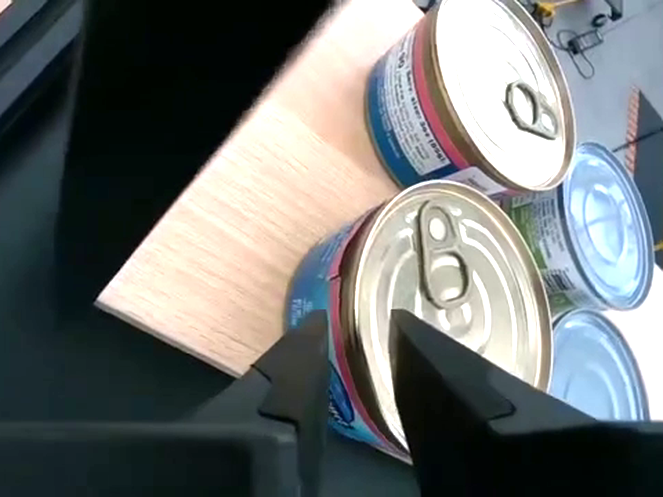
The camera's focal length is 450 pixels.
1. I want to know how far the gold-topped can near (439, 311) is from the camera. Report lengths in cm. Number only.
14.0
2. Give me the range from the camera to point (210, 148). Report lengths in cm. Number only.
15.7
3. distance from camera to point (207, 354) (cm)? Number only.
13.9
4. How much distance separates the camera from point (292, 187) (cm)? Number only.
17.3
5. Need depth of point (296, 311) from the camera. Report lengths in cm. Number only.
15.0
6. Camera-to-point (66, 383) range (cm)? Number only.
14.9
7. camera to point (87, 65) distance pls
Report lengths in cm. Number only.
16.2
